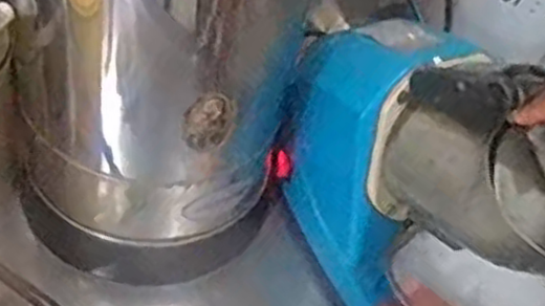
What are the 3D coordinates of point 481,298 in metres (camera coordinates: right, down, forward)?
(0.159, 0.113, 0.583)

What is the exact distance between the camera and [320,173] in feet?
2.138

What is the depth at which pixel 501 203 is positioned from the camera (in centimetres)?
49.4

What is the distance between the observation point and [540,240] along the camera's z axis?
49.7 cm

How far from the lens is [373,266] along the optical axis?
62.1 centimetres

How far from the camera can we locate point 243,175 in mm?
623

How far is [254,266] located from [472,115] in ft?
0.812

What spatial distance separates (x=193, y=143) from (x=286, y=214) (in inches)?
7.99

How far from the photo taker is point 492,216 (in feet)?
1.623

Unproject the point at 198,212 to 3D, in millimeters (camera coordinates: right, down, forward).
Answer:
(-59, 48, 589)

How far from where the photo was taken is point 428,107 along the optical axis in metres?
0.556

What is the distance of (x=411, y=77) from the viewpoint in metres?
0.566

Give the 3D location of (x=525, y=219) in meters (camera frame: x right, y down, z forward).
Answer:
(0.162, 0.045, 0.500)

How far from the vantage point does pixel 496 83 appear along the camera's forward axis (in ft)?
1.687
